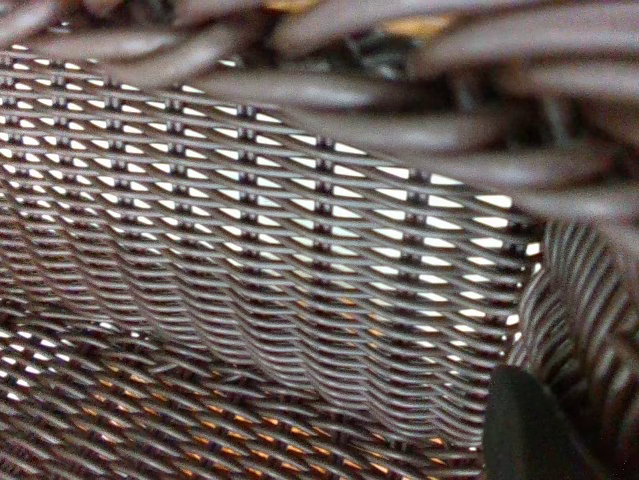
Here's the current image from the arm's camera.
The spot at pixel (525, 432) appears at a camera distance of 10 cm.
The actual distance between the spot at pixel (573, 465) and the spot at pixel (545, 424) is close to 1 cm.
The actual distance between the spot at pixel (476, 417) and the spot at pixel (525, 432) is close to 10 cm.
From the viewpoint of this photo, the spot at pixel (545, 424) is 10 cm away.
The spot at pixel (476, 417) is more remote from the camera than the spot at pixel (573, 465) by 11 cm.
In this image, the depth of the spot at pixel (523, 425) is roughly 10 cm.
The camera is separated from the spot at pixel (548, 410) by 10 cm.
